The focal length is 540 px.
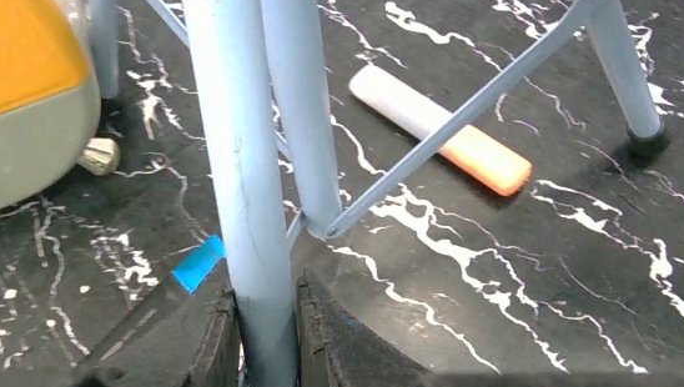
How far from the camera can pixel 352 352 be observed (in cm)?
8.5

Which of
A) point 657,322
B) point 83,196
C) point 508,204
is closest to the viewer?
point 657,322

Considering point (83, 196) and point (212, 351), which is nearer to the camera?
point (212, 351)

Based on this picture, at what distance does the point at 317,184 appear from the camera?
0.211 metres

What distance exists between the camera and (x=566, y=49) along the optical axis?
1.162 feet

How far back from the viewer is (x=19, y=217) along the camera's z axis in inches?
12.79

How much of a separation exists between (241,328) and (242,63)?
0.186 ft

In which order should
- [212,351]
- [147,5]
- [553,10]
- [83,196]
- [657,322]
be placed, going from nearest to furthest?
[212,351] → [657,322] → [83,196] → [553,10] → [147,5]

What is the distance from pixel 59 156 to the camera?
0.908 ft

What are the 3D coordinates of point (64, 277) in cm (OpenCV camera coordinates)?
(-16.6, 5.0, 30.4)

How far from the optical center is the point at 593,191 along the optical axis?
12.19 inches

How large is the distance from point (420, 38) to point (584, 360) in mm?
216

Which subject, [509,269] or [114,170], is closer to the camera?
[509,269]

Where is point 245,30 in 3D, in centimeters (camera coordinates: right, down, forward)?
(-1.6, -2.7, 8.9)

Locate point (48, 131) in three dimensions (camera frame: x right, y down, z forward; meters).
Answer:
(-0.150, -0.032, 0.260)

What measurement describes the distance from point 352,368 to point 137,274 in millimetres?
257

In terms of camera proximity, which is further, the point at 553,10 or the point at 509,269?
the point at 553,10

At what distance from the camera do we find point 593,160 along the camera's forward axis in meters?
0.318

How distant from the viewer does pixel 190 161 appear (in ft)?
1.100

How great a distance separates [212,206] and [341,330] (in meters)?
0.238

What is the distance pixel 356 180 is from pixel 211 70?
23.2 centimetres

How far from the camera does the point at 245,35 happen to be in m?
0.089
